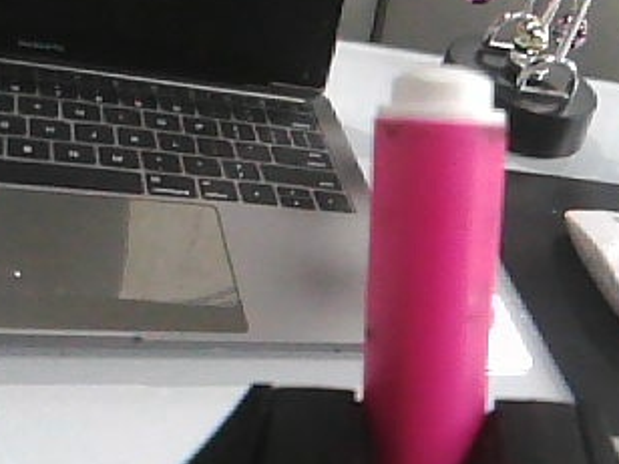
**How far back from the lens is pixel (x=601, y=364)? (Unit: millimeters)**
448 mm.

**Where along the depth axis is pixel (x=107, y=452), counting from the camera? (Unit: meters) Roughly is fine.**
0.34 m.

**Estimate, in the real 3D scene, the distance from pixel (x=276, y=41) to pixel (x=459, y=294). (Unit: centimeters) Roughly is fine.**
46 cm.

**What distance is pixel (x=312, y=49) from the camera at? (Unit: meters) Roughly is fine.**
0.56 m.

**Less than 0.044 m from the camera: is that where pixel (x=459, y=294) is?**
Nope.

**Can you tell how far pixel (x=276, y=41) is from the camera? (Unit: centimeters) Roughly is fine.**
55 cm.

